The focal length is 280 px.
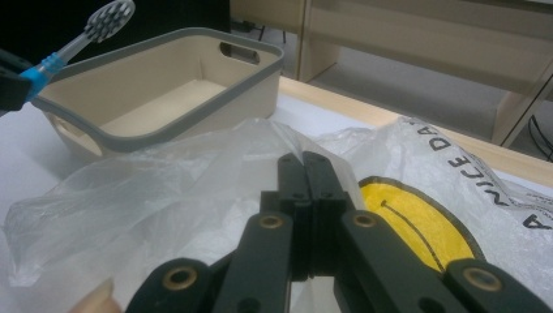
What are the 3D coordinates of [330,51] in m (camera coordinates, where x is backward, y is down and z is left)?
(-2.107, -0.783, -0.406)

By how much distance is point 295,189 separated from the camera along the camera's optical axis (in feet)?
0.29

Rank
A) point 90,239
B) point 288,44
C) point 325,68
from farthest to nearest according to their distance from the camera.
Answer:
point 288,44, point 325,68, point 90,239

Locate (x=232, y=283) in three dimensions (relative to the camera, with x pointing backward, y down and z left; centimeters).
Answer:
(-5.2, 2.3, 0.8)

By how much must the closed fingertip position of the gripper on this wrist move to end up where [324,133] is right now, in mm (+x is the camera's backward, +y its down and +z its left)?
(-292, -39, -59)

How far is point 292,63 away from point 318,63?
0.24m

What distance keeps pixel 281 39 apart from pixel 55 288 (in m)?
2.59

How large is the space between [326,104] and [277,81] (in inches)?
5.20

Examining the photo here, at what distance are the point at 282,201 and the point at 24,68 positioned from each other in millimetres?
185

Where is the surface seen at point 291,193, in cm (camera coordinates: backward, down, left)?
(-8.5, 1.1, -0.5)

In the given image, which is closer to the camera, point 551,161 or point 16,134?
point 16,134

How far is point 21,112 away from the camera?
40.8 cm

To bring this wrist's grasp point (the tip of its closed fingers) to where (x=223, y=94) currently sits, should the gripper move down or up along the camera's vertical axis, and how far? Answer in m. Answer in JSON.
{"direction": "up", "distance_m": 0.073}

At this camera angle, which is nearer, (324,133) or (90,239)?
(90,239)

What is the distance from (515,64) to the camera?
1.25 metres

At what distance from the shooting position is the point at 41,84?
168mm

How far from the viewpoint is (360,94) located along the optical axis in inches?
75.80

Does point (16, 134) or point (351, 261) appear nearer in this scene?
point (351, 261)

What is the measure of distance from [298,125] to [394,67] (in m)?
2.20

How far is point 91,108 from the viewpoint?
0.37 metres

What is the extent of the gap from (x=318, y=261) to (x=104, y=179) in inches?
9.85

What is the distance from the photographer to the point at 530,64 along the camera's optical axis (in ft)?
4.01

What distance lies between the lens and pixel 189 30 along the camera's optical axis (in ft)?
1.50

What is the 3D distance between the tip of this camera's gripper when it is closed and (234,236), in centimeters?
16.2

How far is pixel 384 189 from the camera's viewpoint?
0.24 meters

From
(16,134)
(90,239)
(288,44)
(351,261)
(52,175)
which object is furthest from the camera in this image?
(288,44)

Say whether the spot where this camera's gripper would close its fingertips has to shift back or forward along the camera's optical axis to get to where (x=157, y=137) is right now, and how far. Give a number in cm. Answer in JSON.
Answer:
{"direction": "forward", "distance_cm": 13.4}
